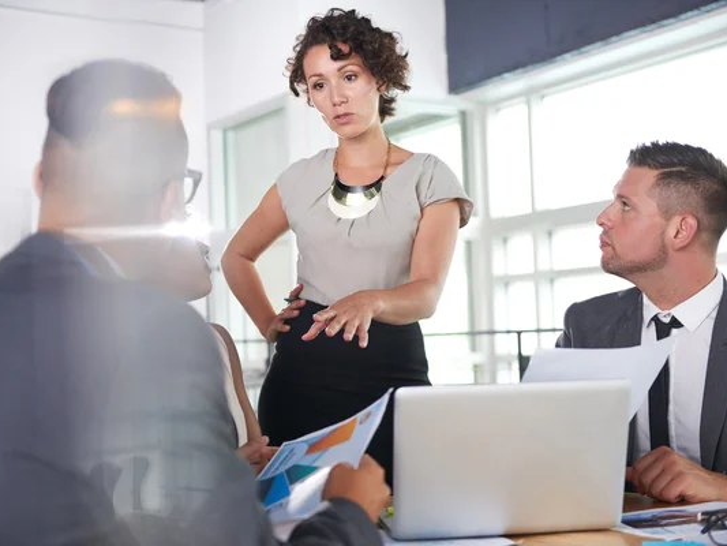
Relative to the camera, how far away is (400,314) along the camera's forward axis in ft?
5.69

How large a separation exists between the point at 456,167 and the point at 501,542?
15.3ft

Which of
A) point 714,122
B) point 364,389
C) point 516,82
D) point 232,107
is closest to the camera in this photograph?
point 232,107

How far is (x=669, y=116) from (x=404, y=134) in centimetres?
170

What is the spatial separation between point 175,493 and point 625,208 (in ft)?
5.11

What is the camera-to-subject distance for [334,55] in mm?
1841

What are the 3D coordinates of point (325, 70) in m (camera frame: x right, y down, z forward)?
(-0.08, -0.41, 1.86)

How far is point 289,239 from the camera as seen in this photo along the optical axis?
16.4 feet

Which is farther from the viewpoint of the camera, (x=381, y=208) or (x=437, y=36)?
(x=437, y=36)

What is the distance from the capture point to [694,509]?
4.30ft

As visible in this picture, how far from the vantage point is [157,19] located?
2.10ft

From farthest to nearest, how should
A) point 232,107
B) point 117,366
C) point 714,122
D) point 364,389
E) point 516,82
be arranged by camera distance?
1. point 516,82
2. point 714,122
3. point 364,389
4. point 232,107
5. point 117,366

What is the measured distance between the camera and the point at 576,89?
199 inches

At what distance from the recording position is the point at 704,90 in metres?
4.36

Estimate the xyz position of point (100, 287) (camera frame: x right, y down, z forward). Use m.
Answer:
(-0.16, 0.01, 0.56)

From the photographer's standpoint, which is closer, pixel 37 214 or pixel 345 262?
pixel 37 214

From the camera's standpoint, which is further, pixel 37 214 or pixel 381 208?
pixel 381 208

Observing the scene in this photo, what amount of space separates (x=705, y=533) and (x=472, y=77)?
4.35 meters

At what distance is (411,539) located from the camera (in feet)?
3.73

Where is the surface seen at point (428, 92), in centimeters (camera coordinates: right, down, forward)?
(38, -106, 533)

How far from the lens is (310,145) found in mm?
4981

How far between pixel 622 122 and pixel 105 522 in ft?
15.0

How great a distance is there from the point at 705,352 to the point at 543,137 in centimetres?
364
